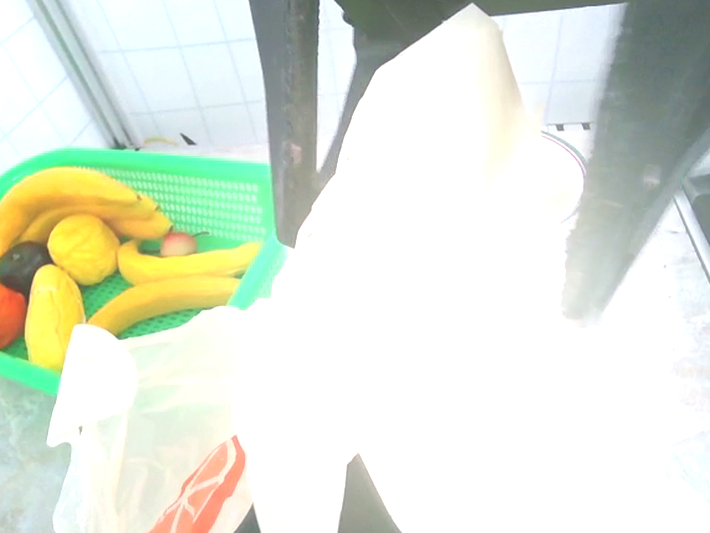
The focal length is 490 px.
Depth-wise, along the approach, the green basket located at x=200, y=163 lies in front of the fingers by 416 mm.
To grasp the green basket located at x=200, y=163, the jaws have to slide left.
